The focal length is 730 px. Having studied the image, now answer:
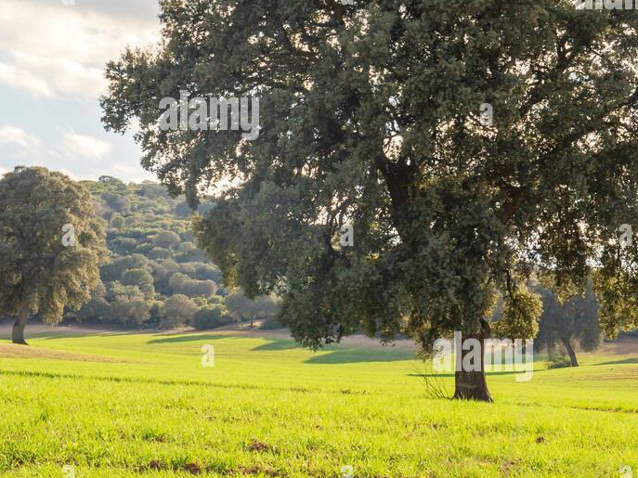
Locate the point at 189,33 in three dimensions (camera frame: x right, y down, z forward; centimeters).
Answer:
(-488, -781, 2680)

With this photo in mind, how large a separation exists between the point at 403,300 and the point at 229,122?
8371 millimetres

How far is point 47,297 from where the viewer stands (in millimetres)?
66337

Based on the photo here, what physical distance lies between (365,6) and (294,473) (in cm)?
1833

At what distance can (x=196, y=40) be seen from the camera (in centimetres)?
2673

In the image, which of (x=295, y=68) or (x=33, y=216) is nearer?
(x=295, y=68)

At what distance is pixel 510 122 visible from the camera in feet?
74.4

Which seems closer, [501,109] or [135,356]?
[501,109]

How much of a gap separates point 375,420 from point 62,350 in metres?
57.6

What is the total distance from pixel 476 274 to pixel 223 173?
9422 mm

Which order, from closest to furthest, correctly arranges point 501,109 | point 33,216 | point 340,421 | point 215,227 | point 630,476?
point 630,476 → point 340,421 → point 501,109 → point 215,227 → point 33,216

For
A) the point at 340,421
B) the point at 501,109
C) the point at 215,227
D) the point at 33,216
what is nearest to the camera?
the point at 340,421

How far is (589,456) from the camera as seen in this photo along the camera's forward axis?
543 inches

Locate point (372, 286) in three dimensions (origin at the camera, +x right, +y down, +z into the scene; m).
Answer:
(1.62, 1.44, 23.75)

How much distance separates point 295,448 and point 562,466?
14.0 feet

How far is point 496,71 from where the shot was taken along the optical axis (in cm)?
2337

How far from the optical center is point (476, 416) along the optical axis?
708 inches

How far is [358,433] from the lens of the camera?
46.6 feet

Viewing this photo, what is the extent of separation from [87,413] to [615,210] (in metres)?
17.2

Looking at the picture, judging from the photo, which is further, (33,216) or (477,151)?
(33,216)

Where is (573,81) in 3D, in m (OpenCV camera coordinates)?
(8.04, -5.12, 24.39)

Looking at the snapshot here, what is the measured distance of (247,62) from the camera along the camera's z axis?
24.9 m

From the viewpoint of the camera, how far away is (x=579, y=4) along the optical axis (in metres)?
24.5
